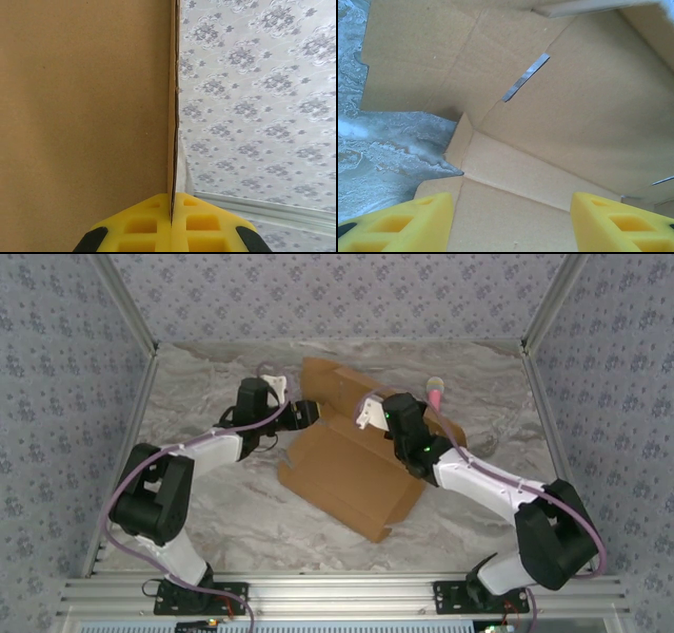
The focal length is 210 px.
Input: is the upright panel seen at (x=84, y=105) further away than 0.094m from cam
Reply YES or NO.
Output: YES
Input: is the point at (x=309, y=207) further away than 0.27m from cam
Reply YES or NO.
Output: YES
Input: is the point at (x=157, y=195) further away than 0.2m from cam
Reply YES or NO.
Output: NO
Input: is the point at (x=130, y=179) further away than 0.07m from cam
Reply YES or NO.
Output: YES
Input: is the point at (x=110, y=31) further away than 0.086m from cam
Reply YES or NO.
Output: YES
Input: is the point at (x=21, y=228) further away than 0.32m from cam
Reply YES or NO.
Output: NO
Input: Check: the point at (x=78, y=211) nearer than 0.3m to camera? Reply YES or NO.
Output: YES
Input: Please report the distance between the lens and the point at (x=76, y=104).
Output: about 0.138m
